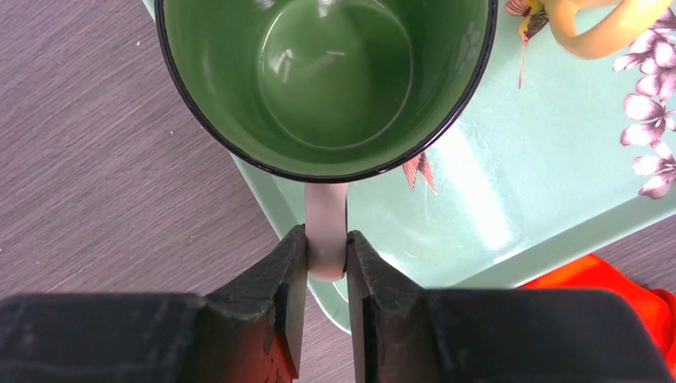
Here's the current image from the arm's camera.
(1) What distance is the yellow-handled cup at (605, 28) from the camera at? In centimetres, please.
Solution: About 12.0 centimetres.
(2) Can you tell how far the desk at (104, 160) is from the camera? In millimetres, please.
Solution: About 227 millimetres.
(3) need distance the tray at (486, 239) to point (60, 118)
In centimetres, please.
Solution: About 28.9 centimetres.
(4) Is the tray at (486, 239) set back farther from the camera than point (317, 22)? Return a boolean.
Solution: True
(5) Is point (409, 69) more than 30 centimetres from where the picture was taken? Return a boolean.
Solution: False
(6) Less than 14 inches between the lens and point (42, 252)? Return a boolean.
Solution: True
